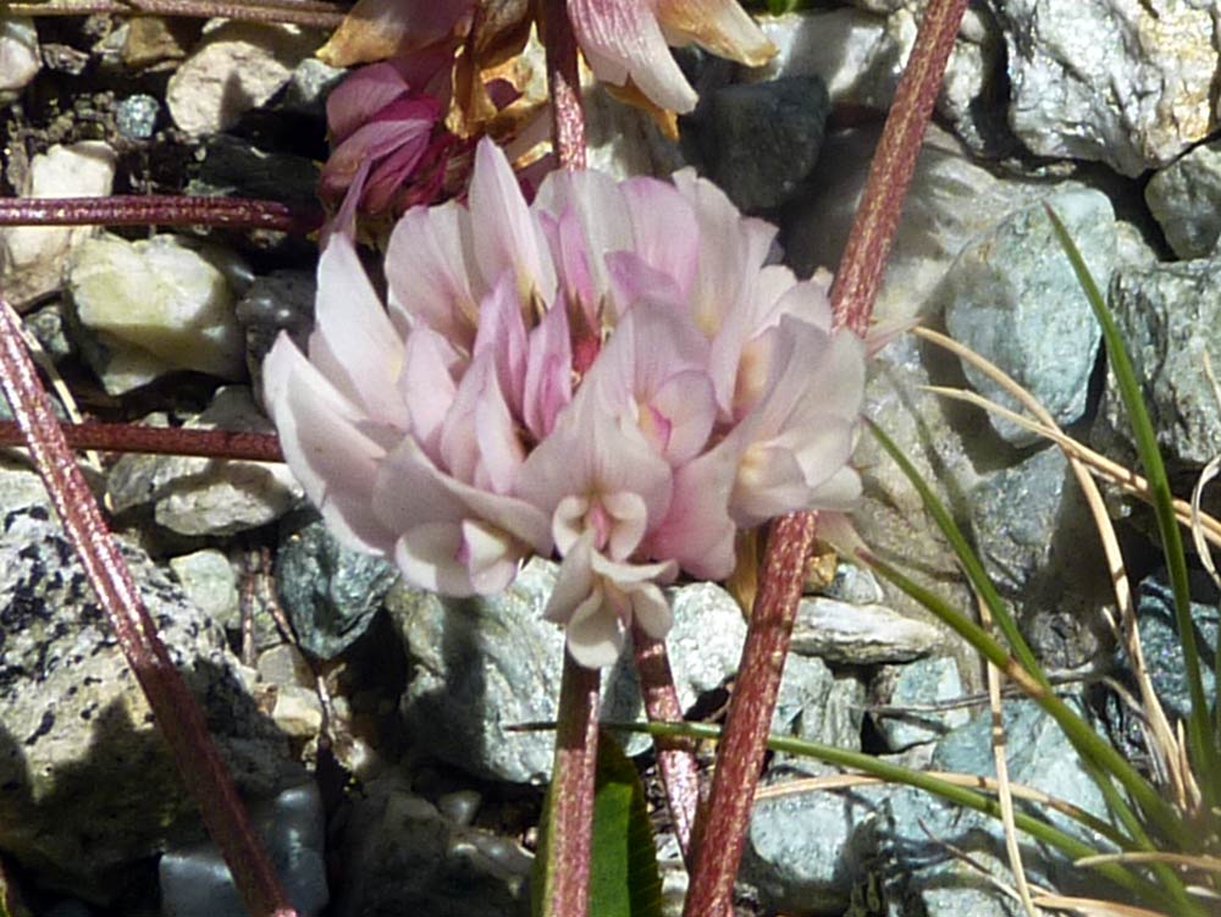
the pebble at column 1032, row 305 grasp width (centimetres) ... 0.7
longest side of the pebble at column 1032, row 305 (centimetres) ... 1.1
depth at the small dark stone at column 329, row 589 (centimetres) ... 11.1
